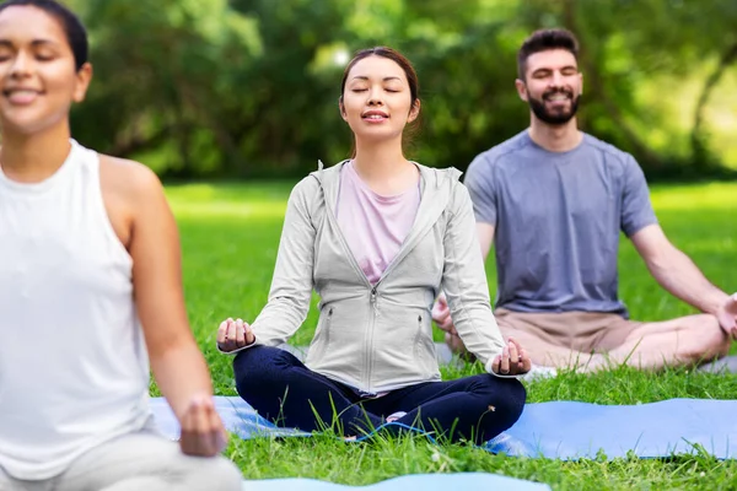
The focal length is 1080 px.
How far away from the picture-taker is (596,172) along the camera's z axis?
16.5 feet

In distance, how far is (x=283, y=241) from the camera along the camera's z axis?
12.1 ft

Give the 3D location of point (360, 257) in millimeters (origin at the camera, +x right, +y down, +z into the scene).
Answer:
(-27, 39, 3605)

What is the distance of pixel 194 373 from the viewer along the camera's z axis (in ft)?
7.26

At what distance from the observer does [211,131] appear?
26.1 meters

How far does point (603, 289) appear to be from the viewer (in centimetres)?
504

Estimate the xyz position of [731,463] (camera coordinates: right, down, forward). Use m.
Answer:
(1.09, 0.65, 3.22)

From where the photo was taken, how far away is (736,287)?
7.42 meters

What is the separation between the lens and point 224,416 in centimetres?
371

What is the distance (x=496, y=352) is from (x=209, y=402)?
1563mm

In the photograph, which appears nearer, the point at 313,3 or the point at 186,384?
the point at 186,384

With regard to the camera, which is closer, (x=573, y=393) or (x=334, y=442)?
(x=334, y=442)

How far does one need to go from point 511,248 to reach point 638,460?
182cm

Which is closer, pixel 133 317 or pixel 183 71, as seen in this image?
pixel 133 317

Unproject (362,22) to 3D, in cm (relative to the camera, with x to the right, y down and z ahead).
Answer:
(-11, -458, 2209)

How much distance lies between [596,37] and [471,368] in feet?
65.8

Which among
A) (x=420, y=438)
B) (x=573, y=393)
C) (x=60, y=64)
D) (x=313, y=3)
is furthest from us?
(x=313, y=3)

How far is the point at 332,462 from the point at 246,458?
256mm

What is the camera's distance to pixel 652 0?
21547 mm

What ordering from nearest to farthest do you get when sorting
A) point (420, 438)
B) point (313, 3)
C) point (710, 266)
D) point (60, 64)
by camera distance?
point (60, 64) → point (420, 438) → point (710, 266) → point (313, 3)

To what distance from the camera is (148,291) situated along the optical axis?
2223 mm

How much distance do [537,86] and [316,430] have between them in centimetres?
223

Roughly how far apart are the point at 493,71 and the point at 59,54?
21423 millimetres
